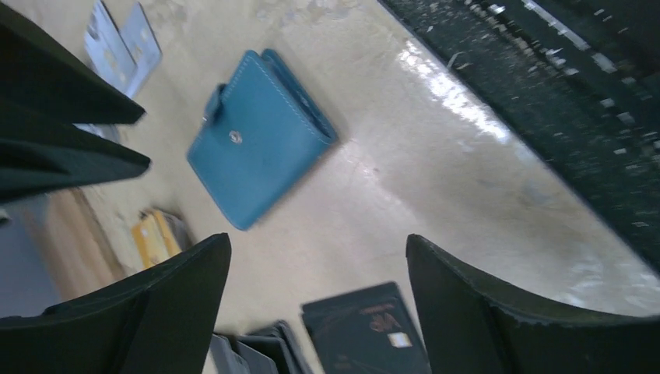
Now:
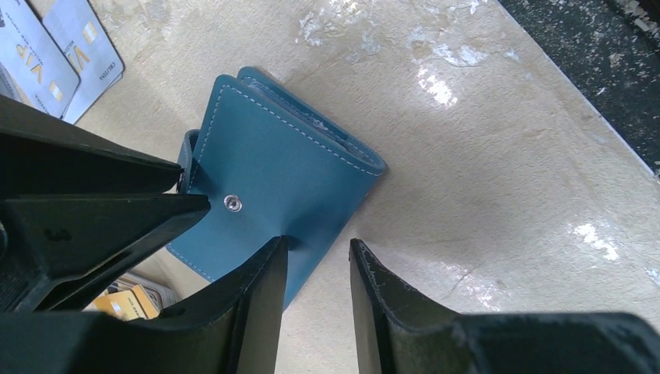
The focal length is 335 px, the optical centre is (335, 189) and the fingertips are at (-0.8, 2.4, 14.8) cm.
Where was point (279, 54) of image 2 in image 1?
[244, 30]
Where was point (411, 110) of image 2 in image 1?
[314, 53]
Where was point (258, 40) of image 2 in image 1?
[232, 23]
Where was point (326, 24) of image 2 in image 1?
[267, 6]
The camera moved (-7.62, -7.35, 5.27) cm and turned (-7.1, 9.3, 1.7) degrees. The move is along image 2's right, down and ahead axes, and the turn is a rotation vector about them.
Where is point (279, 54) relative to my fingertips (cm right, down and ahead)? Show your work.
Same point in image 1: (244, 30)
Lens distortion: small
Without the rotation = (244, 30) rotated by (7.1, -9.3, -1.7) degrees = (167, -33)
Disparity in x = 167 − 279 = -112 px
Pixels from centre = 167 − 335 = -168 px
Depth = (focal length × move right − pixels from centre × move ahead) / disparity = (335 × (-7.62) − (-168) × 5.27) / (-112) = (-2552.7 − (-885.36)) / (-112) = -1667.34 / (-112) = 14.9 cm
Right of the camera = (x − centre x) × depth / focal length = (279 − 335) × 14.9 / 335 = -2.5 cm
Down from the camera = (y − centre y) × depth / focal length = (54 − 189) × 14.9 / 335 = -6.0 cm
From the fingertips = (right, down, depth) − fingertips = (-2.5, -6.0, 14.9) − (-0.8, 2.4, 14.8) = (-1.7, -8.4, 0.1) cm
Between the fingers? no
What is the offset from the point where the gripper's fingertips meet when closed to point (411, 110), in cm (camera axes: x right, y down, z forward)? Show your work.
Same point in image 1: (314, 53)
Lens distortion: small
Without the rotation = (314, 53) rotated by (7.1, -9.3, -1.7) degrees = (250, -1)
Disparity in x = 250 − 411 = -161 px
Pixels from centre = 250 − 335 = -85 px
Depth = (focal length × move right − pixels from centre × move ahead) / disparity = (335 × (-7.62) − (-85) × 5.27) / (-161) = (-2552.7 − (-447.95)) / (-161) = -2104.75 / (-161) = 13.1 cm
Right of the camera = (x − centre x) × depth / focal length = (411 − 335) × 13.1 / 335 = 3.0 cm
Down from the camera = (y − centre y) × depth / focal length = (110 − 189) × 13.1 / 335 = -3.1 cm
From the fingertips = (right, down, depth) − fingertips = (3.0, -3.1, 13.1) − (-0.8, 2.4, 14.8) = (3.8, -5.5, -1.7) cm
Between the fingers? no
